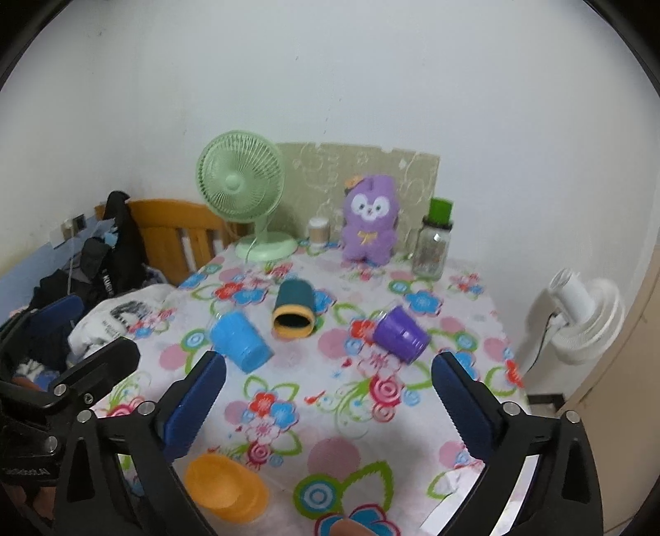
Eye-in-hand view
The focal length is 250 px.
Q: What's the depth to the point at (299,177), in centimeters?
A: ~67.7 cm
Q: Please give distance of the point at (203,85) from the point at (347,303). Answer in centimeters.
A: ~81.0 cm
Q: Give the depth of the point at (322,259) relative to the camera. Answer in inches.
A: ~25.6 in
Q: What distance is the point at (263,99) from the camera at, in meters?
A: ~0.571 m
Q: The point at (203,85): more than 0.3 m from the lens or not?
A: Yes
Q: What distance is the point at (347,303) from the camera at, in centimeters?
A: ~49.6 cm
